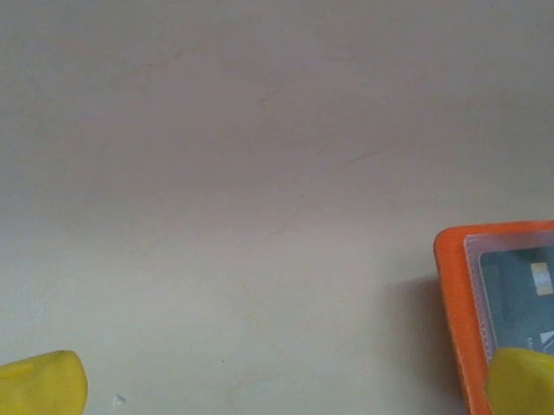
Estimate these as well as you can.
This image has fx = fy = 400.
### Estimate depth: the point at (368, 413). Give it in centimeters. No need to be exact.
14

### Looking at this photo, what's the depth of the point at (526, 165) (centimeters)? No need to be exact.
17

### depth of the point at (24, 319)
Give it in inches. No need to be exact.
6

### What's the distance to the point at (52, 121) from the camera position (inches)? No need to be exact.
7

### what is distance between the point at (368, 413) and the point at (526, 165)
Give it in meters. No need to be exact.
0.12

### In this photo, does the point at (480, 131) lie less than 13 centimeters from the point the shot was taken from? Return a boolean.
False

